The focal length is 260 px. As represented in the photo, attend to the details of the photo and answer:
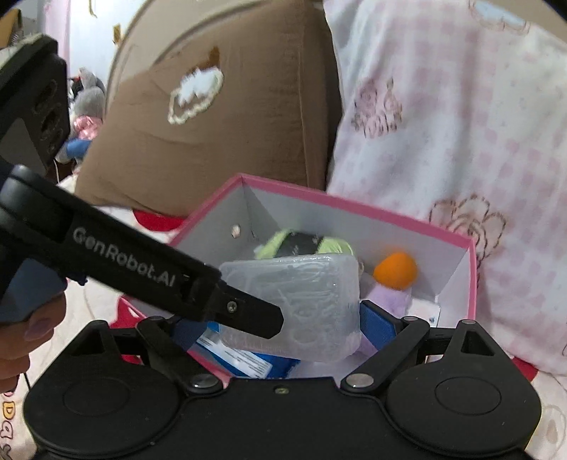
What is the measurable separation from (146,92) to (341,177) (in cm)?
46.8

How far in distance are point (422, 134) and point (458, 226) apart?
0.349ft

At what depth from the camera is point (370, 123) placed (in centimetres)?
27.2

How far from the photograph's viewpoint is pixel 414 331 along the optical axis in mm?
80

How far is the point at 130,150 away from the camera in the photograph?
17.23 inches

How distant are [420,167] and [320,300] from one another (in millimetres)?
216

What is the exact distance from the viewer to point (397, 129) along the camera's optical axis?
0.247 meters

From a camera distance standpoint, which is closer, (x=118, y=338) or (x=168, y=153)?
(x=118, y=338)

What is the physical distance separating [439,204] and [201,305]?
0.856ft

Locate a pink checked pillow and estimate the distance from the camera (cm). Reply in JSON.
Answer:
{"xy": [461, 106], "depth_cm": 19.3}

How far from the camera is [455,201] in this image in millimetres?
237

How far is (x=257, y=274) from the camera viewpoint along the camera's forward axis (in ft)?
0.463

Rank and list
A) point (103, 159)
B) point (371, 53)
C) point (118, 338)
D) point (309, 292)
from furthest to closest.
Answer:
1. point (103, 159)
2. point (371, 53)
3. point (309, 292)
4. point (118, 338)

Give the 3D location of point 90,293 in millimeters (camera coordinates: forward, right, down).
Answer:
(339, -307, 78)

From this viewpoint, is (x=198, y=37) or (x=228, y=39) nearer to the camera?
(x=228, y=39)

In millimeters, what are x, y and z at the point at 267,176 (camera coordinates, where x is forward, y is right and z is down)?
(346, -18, -92)

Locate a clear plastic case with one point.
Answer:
[294, 304]

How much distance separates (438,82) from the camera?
0.638 feet

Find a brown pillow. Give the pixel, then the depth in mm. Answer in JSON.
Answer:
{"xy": [220, 106], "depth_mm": 333}

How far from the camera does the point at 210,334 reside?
0.265 meters
